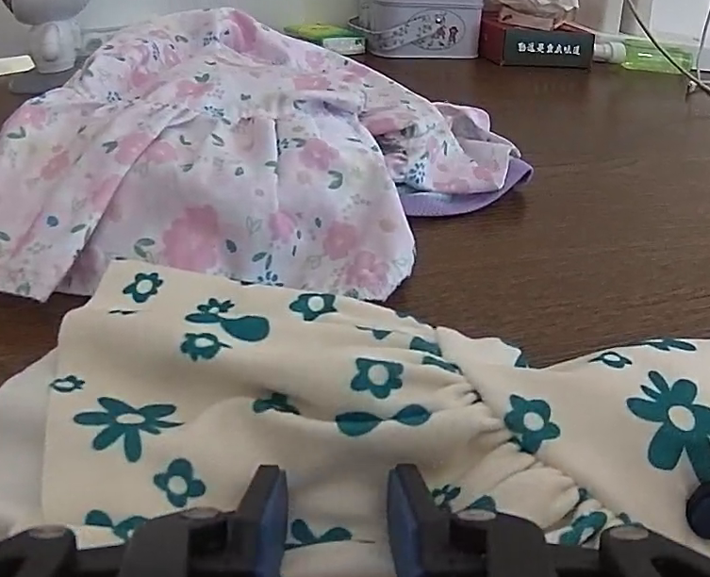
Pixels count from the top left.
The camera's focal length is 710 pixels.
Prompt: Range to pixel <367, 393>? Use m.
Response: 0.174 meters

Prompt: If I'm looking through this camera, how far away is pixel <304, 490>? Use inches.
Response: 6.3 inches

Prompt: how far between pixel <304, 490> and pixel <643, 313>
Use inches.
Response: 6.8 inches

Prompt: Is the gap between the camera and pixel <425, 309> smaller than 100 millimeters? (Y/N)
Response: N

